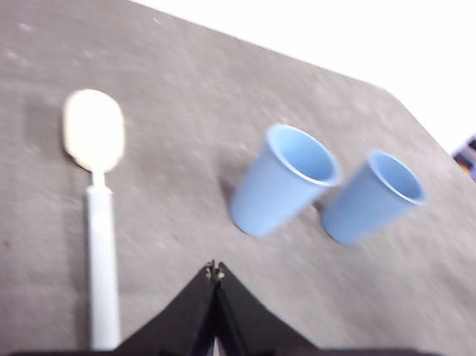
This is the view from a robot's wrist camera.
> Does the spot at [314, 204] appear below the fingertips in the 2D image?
no
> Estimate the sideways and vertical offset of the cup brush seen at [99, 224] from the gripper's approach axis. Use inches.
left by 3.8 inches, then down by 2.5 inches
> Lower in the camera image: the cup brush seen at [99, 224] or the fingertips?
the fingertips
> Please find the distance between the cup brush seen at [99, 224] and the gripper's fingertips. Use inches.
approx 8.8 inches
